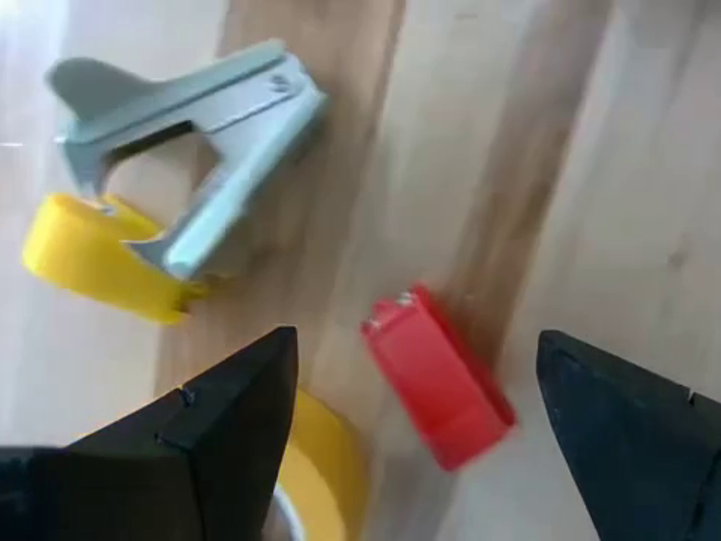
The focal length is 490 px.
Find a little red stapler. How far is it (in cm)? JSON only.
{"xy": [437, 380], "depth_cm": 10.0}
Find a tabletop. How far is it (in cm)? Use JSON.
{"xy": [702, 179], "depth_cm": 10.4}
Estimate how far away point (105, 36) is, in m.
0.125
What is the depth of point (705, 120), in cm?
10.3
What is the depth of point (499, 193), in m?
0.112
